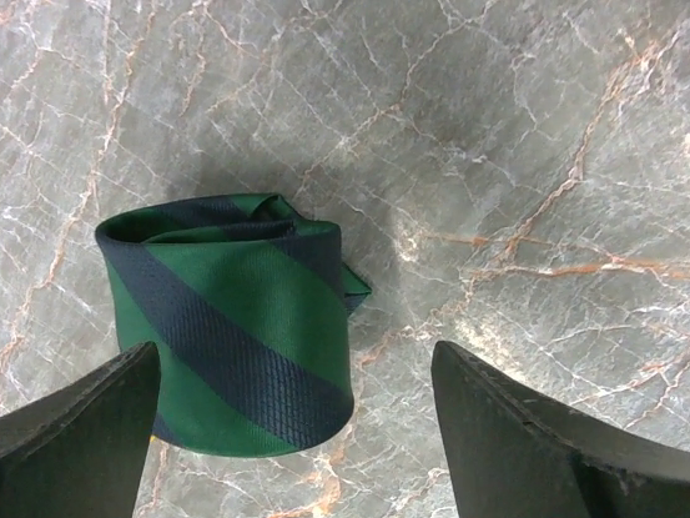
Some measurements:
Input: For alignment with the dark green-and-navy plaid fabric necktie at pixel (x=240, y=292), would you move the gripper left or right?
Output: Left
Input: How far to go forward till I'm level with the dark green-and-navy plaid fabric necktie at pixel (x=240, y=292) in cm?
Output: 0.8 cm
